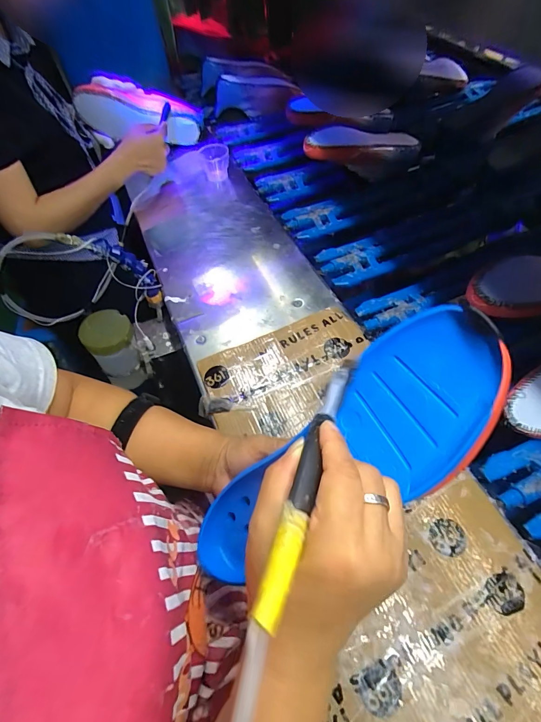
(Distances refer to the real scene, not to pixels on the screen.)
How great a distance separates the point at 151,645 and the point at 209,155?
32.23 inches

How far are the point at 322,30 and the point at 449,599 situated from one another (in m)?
1.289

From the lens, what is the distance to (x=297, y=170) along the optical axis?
0.809 m

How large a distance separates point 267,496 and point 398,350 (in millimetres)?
140

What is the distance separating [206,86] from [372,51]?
0.463 m

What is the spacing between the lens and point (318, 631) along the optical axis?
171 millimetres

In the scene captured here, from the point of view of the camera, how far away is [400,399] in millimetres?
263

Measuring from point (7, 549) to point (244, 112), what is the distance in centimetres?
107.0

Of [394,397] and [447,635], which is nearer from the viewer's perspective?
[394,397]

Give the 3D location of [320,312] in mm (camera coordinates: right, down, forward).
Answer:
(73, -71, 531)

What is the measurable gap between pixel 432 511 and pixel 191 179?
0.790m

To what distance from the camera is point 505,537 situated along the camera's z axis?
35.5 cm

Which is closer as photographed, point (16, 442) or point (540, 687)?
point (16, 442)

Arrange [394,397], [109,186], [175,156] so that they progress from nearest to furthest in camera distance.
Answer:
[394,397] → [109,186] → [175,156]

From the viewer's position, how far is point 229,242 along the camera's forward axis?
2.134 feet

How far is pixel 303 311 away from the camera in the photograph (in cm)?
54.4

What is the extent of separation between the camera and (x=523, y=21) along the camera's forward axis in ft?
0.862

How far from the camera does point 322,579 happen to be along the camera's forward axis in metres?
0.158

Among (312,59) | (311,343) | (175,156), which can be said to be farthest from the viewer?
(312,59)

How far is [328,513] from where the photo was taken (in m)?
0.168

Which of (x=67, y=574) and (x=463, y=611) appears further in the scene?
(x=463, y=611)

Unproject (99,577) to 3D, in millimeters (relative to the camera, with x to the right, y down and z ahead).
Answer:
(-91, 115, 193)

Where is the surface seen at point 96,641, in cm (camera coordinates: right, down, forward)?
(-8.3, 13.5, 17.4)
